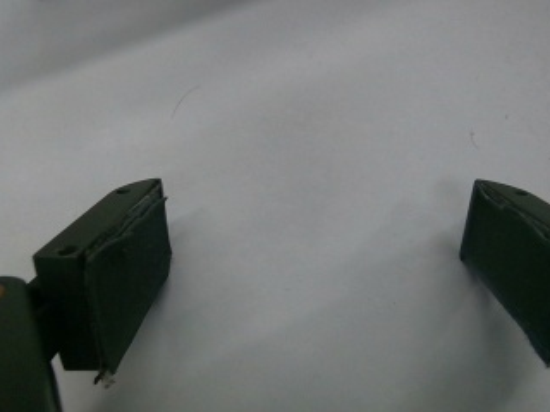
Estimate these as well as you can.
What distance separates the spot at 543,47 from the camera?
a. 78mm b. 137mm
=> b. 137mm
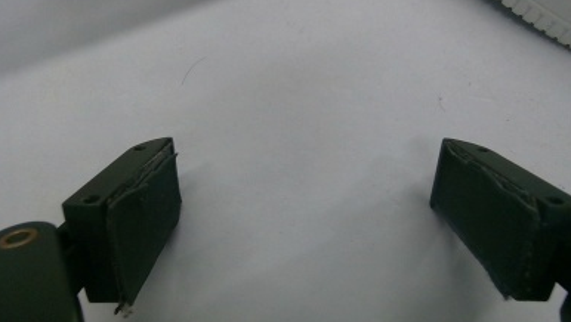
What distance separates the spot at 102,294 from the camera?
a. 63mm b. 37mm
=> a. 63mm
